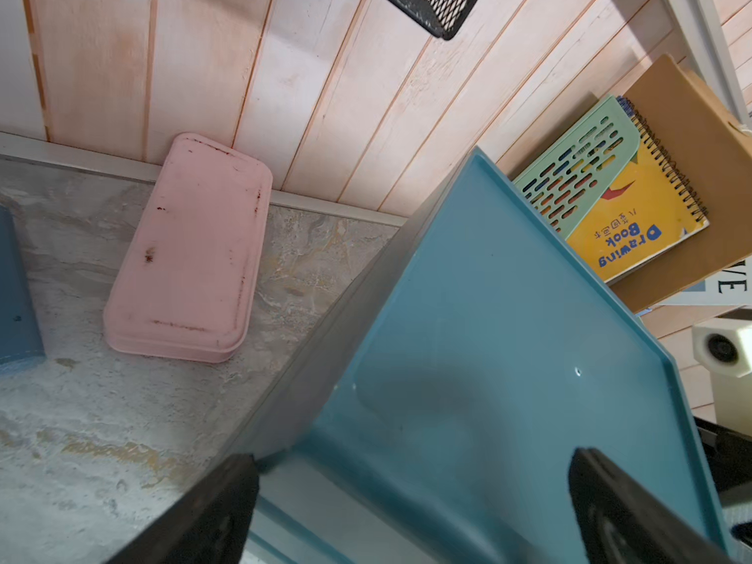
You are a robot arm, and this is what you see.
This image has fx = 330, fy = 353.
1. What is the current distance between the fingertips and the pink case at pixel (185, 284)? A rough figure will do.
Around 24 cm, I'd say.
